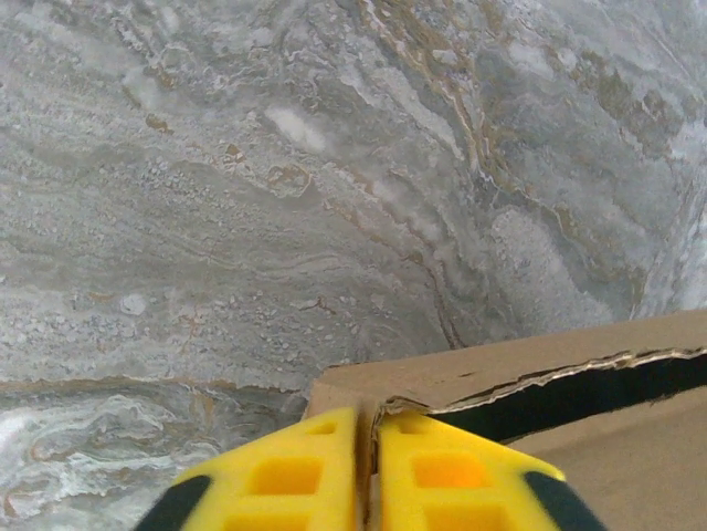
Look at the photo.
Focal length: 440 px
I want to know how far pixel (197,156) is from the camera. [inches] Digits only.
7.9
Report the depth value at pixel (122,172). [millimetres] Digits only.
189
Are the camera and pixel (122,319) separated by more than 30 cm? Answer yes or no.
No
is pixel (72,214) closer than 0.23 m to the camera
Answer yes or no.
Yes
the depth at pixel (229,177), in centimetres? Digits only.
20.8
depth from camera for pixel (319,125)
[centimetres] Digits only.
22.1
